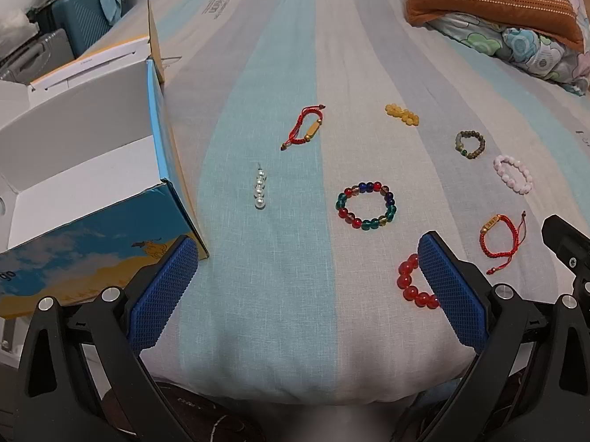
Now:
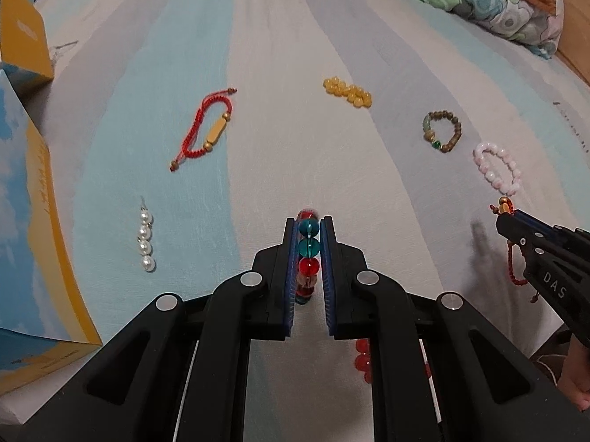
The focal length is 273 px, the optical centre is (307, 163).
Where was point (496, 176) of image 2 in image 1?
[510, 178]
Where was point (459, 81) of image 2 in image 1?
[489, 112]
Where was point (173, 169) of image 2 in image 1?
[282, 149]
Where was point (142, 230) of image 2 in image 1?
[258, 181]
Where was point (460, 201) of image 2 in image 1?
[479, 191]
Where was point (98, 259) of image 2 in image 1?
[219, 198]
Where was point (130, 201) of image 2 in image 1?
[249, 165]
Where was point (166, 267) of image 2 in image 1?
[274, 207]
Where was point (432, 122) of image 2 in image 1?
[463, 138]
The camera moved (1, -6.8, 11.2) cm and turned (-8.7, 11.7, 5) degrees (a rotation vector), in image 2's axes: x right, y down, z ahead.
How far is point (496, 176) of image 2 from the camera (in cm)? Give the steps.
Same point in image 1: (510, 178)
Lens distortion: too large to triangulate
Estimated depth ~ 26.3 cm
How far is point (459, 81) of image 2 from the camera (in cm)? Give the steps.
Same point in image 1: (489, 112)
Lens distortion: too large to triangulate
Estimated depth ~ 37.1 cm
